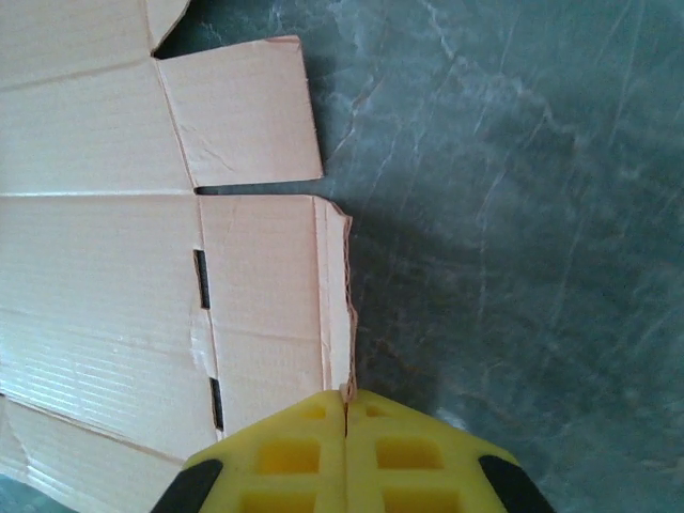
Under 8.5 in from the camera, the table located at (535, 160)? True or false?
true

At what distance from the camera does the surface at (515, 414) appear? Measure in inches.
4.1 in

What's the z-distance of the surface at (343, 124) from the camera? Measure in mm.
108 mm

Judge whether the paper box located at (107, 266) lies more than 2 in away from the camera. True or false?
true

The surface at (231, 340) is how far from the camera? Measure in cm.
13.7 cm

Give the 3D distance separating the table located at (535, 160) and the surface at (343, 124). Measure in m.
0.047 m

